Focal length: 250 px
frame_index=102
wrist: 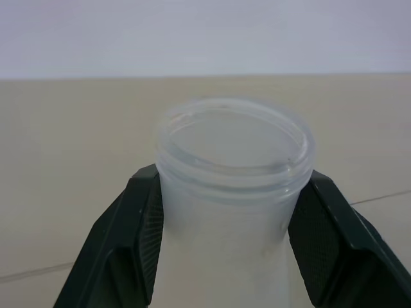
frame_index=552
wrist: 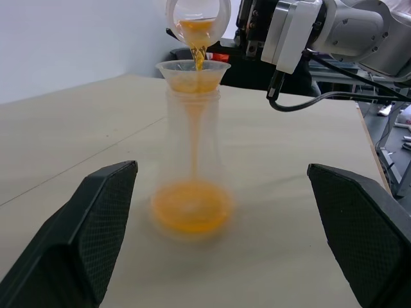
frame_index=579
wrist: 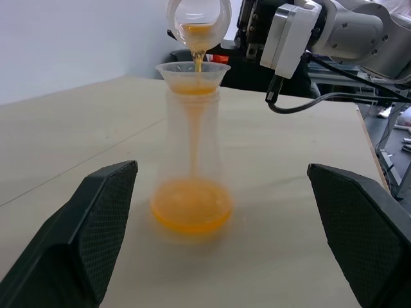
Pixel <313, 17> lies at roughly 7.3in from the camera.
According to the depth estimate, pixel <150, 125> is 18.9in from the camera.
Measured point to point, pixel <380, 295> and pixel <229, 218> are 7.7in apart.
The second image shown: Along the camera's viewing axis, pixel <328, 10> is 8.2in out.
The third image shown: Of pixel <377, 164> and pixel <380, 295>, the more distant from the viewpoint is pixel <377, 164>.
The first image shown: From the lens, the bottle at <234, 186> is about 2.6in away.
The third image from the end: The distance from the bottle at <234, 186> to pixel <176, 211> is 0.9in.
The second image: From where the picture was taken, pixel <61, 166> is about 13.0in away.
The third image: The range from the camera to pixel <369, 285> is 2.6in.
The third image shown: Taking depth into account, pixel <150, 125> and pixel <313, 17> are 13.8in apart.
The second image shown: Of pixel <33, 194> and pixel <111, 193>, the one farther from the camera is pixel <33, 194>.
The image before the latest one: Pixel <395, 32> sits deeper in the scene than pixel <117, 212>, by 5.8in.
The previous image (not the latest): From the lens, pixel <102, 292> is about 2.8in away.
